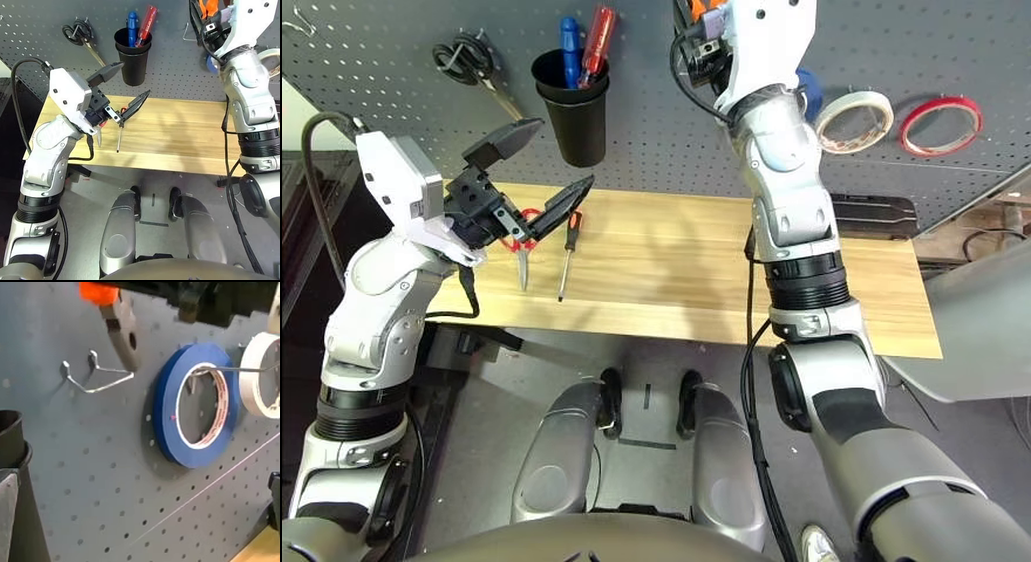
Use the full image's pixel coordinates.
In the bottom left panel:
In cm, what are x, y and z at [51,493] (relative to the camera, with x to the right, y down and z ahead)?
(-6.8, 5.3, 33.5)

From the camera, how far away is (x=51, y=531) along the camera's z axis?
340 millimetres

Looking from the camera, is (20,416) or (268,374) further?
(268,374)

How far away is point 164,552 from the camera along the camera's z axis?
44.6 cm

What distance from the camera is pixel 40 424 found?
32.0 cm

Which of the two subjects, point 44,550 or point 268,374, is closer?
point 44,550

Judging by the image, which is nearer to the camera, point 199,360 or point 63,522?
point 63,522

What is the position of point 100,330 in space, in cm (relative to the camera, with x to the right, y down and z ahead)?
(-3.0, -6.8, 34.7)

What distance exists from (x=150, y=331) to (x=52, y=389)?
0.11 metres

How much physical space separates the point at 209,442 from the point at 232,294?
227mm

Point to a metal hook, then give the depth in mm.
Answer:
(92, 374), 348 mm

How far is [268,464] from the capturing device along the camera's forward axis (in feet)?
1.88

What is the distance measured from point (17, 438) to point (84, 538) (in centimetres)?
19.1

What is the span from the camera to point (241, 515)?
1.786ft

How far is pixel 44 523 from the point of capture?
0.33 meters

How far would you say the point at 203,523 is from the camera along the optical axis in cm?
48.6

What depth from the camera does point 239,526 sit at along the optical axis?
21.41 inches

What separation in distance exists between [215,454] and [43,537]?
0.27m
